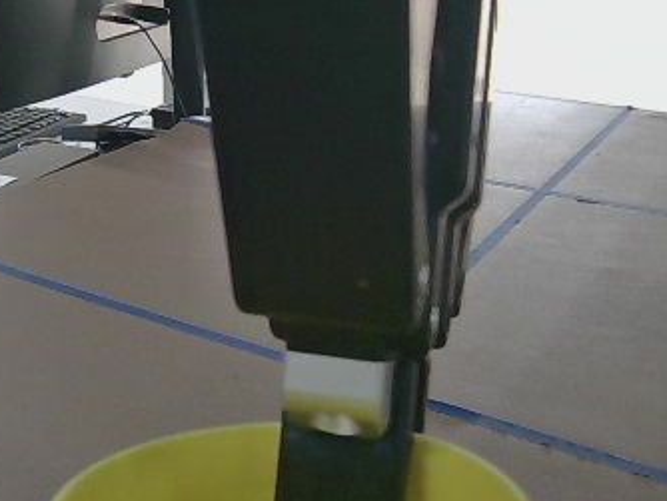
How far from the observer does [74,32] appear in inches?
39.62

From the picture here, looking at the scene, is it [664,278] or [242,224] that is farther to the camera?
[664,278]

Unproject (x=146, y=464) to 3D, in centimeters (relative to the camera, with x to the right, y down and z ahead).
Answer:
(-3.2, 3.7, 15.9)

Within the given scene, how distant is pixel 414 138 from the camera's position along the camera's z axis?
15.9 cm

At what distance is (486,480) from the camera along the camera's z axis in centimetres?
16.0

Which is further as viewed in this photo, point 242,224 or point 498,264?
point 498,264

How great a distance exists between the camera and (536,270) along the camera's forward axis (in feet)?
2.292

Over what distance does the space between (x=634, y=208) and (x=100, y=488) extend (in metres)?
0.753

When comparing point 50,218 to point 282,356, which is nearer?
point 282,356

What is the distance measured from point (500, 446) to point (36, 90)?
2.234 feet

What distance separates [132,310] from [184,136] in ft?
1.373

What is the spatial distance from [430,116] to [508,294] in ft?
1.602

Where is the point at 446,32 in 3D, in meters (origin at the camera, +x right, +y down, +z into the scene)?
(0.021, -0.042, 0.181)

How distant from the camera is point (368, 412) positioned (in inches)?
7.47

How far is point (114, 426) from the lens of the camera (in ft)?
1.553

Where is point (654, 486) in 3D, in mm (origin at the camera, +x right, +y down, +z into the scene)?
(149, 111, 459)

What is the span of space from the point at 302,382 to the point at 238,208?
42 mm

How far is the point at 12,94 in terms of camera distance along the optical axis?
0.928 meters

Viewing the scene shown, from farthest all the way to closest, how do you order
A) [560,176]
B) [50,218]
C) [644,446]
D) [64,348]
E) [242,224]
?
1. [560,176]
2. [50,218]
3. [64,348]
4. [644,446]
5. [242,224]

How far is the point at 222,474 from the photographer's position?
0.543ft

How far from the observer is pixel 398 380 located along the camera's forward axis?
7.51 inches

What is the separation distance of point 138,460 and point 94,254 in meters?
0.540

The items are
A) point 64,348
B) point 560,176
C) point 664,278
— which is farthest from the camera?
point 560,176
